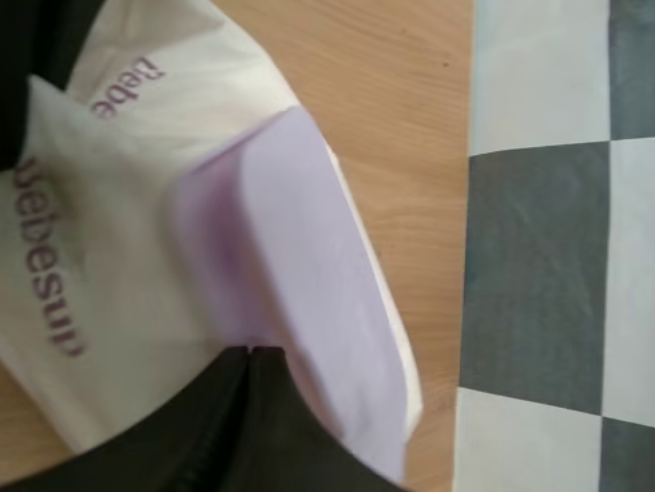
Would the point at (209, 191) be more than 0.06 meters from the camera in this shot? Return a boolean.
true
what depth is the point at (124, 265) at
About 0.118 meters.
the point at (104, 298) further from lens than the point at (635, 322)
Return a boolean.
false
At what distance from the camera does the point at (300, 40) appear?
Around 0.260 meters.
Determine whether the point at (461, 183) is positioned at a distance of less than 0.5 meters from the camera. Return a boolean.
true
